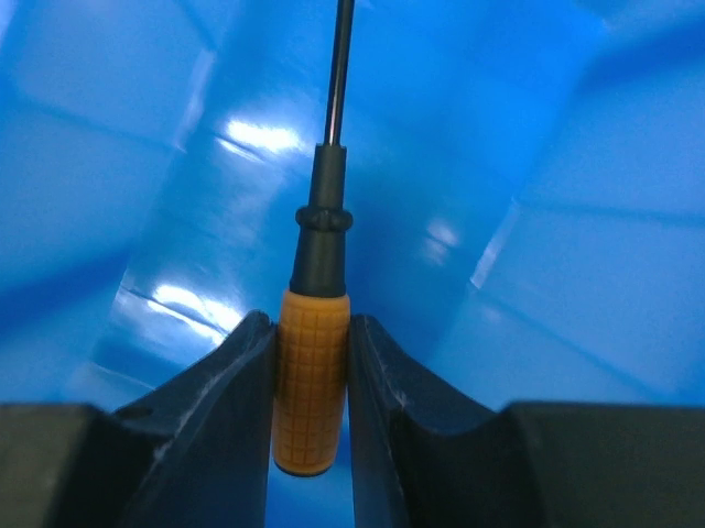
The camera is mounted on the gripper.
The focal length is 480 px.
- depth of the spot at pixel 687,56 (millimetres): 145
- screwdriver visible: True.
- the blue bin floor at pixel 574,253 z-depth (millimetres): 157
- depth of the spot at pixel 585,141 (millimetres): 173
